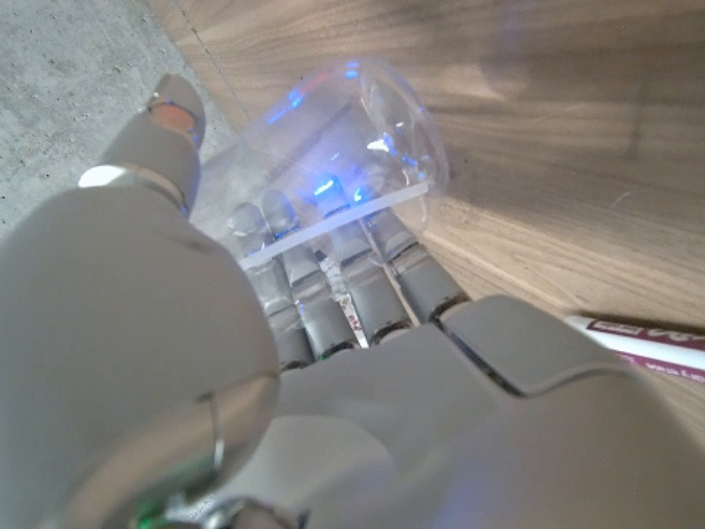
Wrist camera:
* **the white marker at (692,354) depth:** 13.5 centimeters
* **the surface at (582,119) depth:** 12.3 centimeters
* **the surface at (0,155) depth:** 54.5 centimeters
